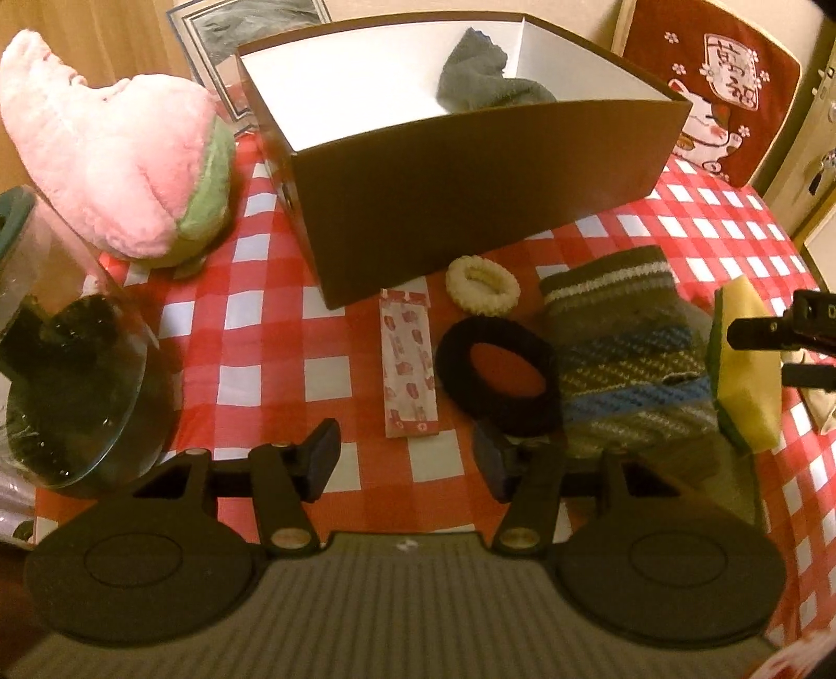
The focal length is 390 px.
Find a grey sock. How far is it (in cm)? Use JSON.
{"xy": [486, 72], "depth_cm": 35.6}
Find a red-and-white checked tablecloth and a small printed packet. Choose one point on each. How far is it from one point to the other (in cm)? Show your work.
Red-and-white checked tablecloth: at (271, 308), depth ≈ 25.1 cm
Small printed packet: at (408, 366), depth ≈ 22.2 cm
Difference across the image ≈ 9.9 cm
Depth difference = 25.1 - 22.2 = 2.9 cm
Total distance = √(difference across the image² + depth difference²) = √(9.9² + 2.9²) = 10.3 cm
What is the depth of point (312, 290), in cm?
25.8
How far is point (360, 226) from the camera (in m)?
0.202
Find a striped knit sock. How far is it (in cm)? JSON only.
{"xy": [633, 354], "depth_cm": 18.5}
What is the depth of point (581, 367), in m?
0.197
